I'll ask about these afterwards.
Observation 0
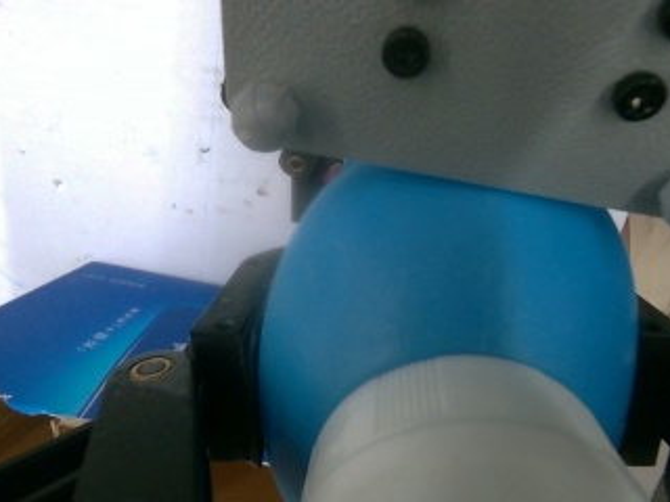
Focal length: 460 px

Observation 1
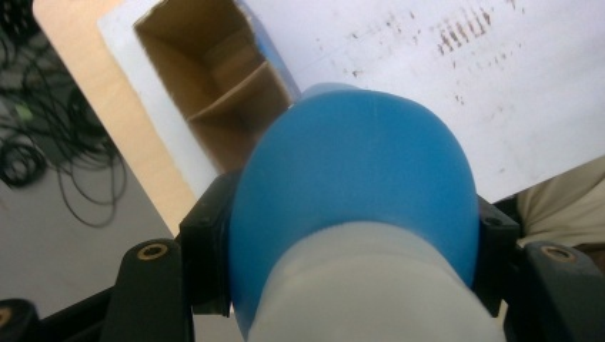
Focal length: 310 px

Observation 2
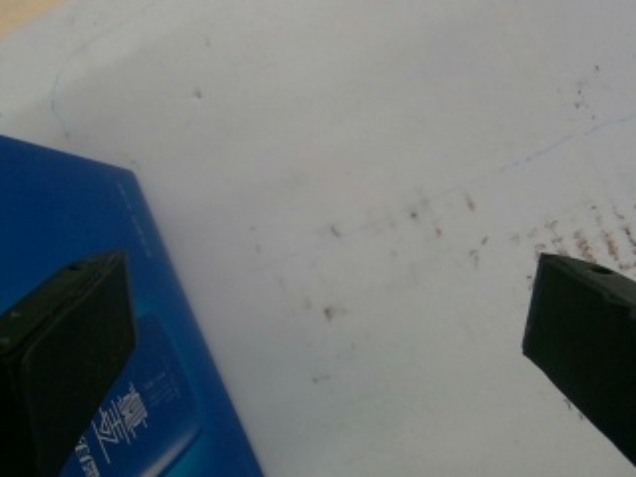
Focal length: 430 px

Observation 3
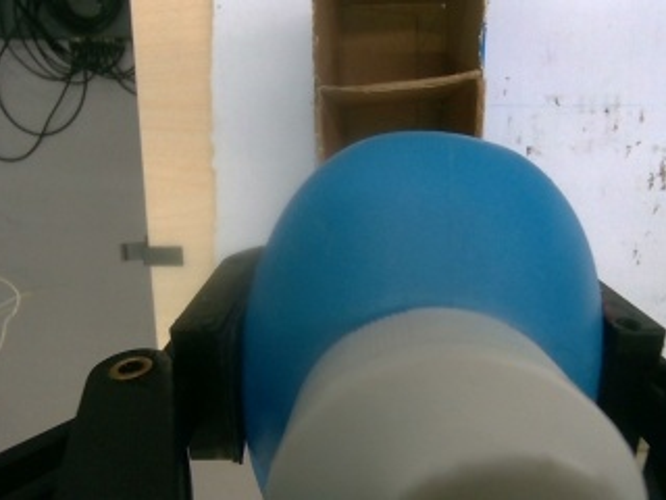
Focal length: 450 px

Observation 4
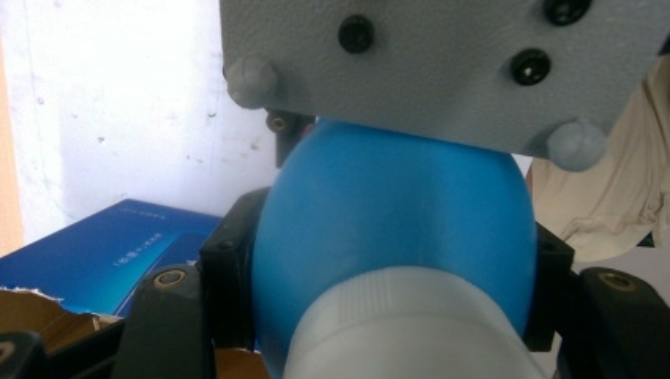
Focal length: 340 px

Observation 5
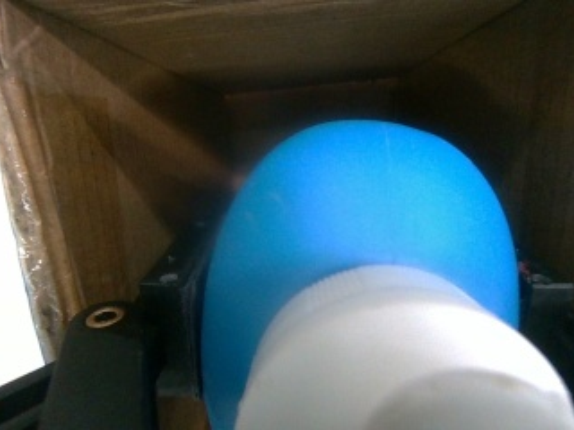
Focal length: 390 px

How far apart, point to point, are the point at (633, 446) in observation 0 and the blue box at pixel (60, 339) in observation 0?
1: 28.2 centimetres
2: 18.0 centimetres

1

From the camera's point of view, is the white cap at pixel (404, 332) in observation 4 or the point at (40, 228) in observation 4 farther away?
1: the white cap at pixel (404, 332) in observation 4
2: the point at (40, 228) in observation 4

2

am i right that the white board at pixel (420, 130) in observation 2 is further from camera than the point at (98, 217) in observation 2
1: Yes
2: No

1

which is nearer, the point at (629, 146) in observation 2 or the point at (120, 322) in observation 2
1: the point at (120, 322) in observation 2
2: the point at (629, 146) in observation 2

1

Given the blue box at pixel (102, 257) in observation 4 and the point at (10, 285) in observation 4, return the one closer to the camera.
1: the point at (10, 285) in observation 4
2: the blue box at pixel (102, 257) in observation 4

1

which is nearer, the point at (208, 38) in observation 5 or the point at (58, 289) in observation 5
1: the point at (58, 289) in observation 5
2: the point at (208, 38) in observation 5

1

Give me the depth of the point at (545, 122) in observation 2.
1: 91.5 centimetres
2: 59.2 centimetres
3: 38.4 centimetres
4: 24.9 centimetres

4

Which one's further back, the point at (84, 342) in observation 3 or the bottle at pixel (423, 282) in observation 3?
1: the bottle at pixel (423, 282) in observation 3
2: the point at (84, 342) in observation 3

2

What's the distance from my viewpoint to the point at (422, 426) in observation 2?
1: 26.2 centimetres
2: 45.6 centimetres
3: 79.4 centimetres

1

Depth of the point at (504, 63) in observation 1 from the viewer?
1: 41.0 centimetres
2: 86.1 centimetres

1

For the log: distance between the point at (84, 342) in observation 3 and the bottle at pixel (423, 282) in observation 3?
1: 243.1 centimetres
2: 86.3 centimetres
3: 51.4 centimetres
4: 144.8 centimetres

4

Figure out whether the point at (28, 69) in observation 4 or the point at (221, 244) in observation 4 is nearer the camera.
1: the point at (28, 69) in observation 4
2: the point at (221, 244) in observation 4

2

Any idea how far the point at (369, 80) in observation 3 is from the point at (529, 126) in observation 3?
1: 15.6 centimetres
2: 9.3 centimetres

1

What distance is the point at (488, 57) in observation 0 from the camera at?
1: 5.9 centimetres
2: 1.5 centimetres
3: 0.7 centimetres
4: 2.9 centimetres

1

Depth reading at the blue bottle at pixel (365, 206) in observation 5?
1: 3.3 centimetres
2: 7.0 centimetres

2

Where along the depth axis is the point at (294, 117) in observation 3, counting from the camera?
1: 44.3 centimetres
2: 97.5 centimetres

1

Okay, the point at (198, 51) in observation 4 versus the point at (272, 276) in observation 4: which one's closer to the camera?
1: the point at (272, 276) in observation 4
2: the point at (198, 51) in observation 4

1

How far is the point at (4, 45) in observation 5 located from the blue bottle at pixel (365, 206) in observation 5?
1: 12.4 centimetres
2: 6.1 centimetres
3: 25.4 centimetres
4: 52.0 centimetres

2

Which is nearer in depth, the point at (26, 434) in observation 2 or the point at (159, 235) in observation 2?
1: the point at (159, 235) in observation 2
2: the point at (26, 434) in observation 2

2

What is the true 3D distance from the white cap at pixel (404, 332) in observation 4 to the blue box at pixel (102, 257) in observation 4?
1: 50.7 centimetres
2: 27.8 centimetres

2

